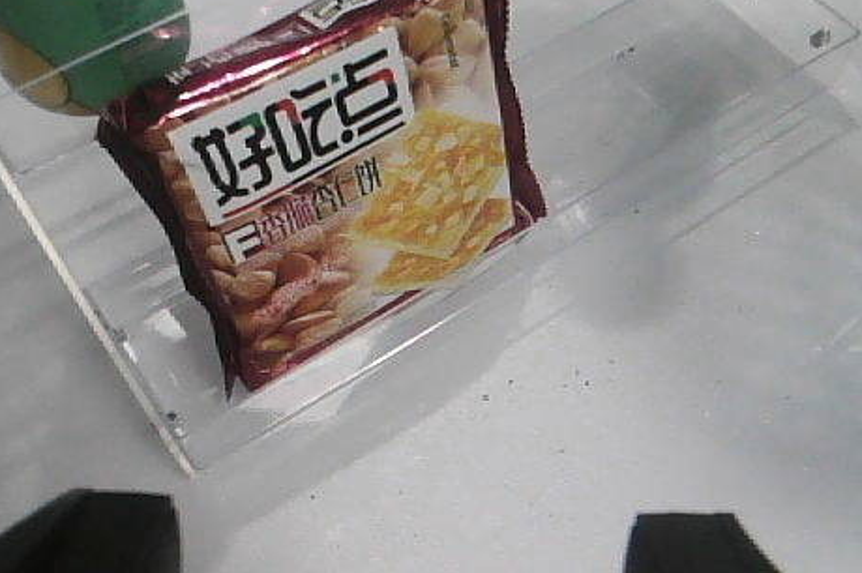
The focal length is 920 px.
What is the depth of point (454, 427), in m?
0.354
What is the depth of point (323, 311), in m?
0.337
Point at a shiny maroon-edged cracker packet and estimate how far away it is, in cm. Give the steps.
Position in the image: (328, 165)
Edge pixels: (175, 249), (509, 76)
Apparent size = √((509 − 175)² + (249 − 76)²) = 376 px
Real size ≈ 13.3 cm
Distance = focal length × real size / apparent size = 920 × 13.3 / 376 = 32.5 cm
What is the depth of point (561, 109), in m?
0.433
